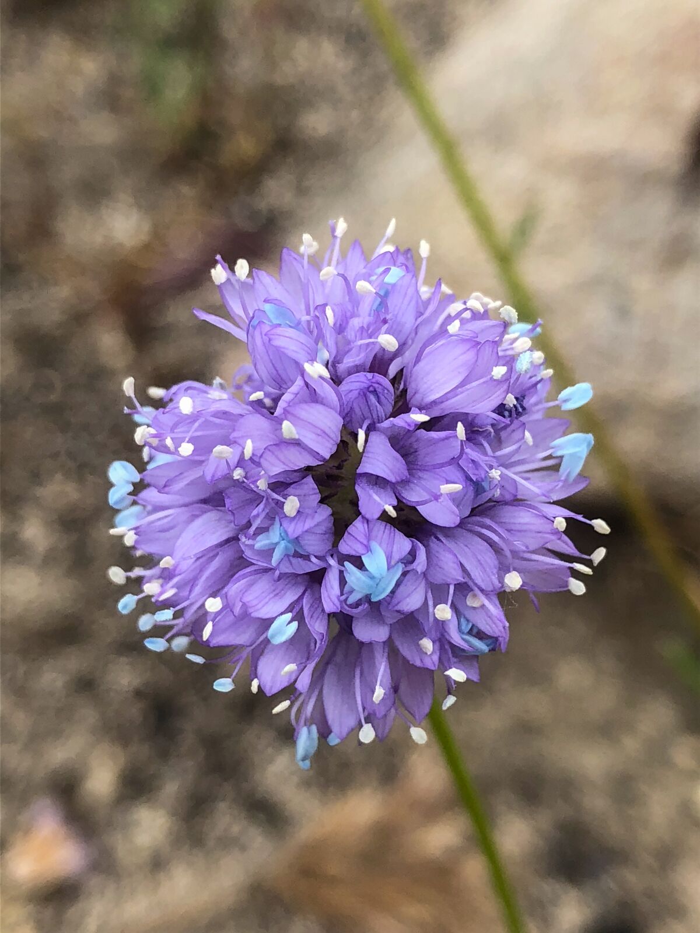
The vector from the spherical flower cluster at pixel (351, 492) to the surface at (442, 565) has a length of 0.007 m.
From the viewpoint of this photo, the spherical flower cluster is 0.068 m away.
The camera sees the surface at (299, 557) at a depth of 0.064 m.
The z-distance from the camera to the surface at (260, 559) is 0.065 m.
